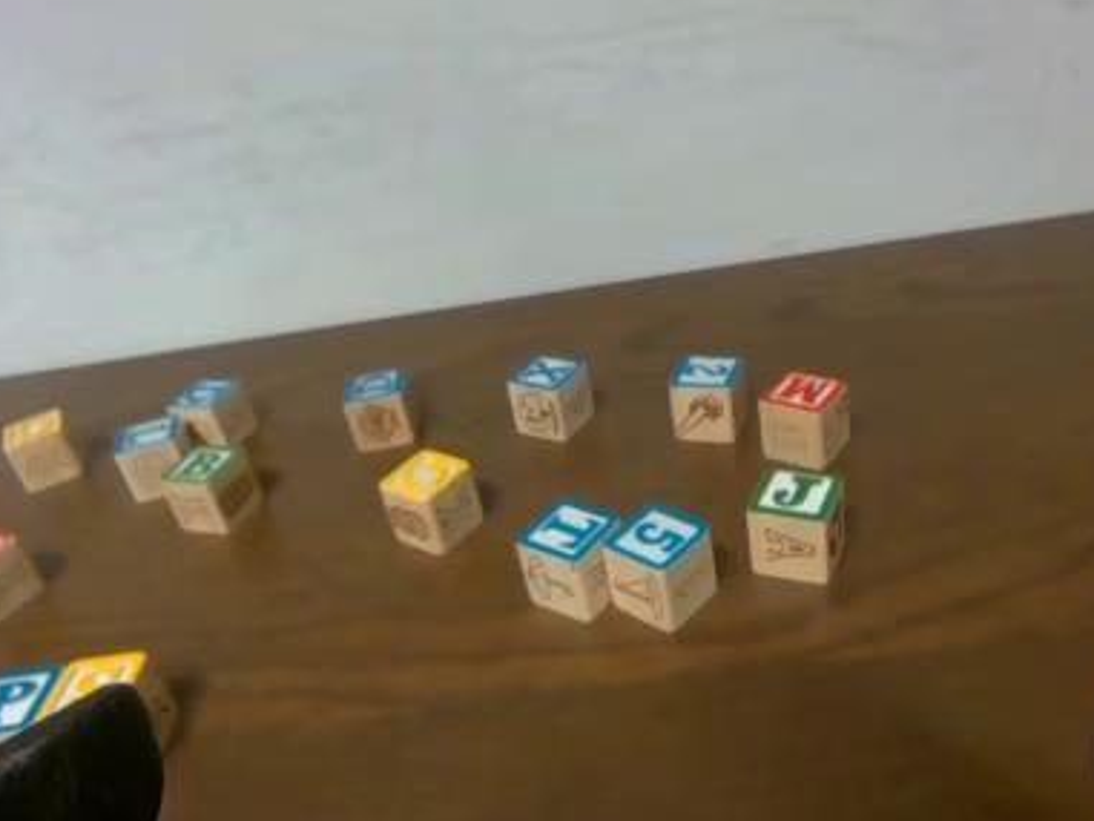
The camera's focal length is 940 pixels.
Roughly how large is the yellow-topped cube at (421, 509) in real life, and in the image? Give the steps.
Actual size ≈ 4.4 cm
Endpoints: (394, 532), (470, 471)
Apparent size = √((470 − 394)² + (532 − 471)²) = 97 px
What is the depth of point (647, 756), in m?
0.293
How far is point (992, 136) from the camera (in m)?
0.586
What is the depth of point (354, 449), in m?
0.487
